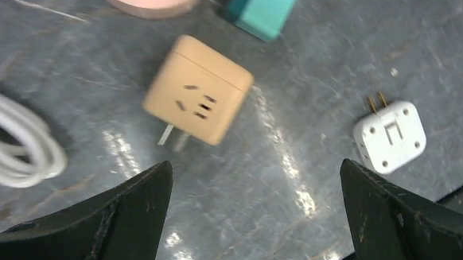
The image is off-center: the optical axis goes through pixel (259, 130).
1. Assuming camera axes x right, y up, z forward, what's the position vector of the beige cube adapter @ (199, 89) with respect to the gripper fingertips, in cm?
(-3.8, 4.5, 5.6)
